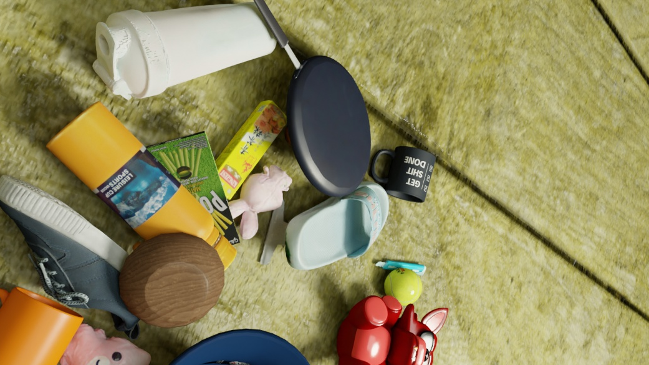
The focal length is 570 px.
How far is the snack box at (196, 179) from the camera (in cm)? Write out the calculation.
Edges: (151, 145), (237, 243)
Real size across the view ≈ 16.6 cm
Size in the image = √((237 − 151)² + (243 − 145)²) = 130 px
Distance from the camera = focal length × real size / size in the image = 570 × 16.6 / 130 = 72.8 cm
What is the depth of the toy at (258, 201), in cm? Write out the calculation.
Edges: (289, 176), (239, 232)
Real size across the view ≈ 10.5 cm
Size in the image = √((289 − 239)² + (232 − 176)²) = 75 px
Distance from the camera = focal length × real size / size in the image = 570 × 10.5 / 75 = 79.8 cm
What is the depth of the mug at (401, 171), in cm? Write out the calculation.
Edges: (370, 162), (430, 179)
Real size across the view ≈ 10.5 cm
Size in the image = √((430 − 370)² + (179 − 162)²) = 62 px
Distance from the camera = focal length × real size / size in the image = 570 × 10.5 / 62 = 96.5 cm
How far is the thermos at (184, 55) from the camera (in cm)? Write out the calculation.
Edges: (96, 57), (276, 45)
Real size across the view ≈ 21.7 cm
Size in the image = √((276 − 96)² + (57 − 45)²) = 180 px
Distance from the camera = focal length × real size / size in the image = 570 × 21.7 / 180 = 68.7 cm
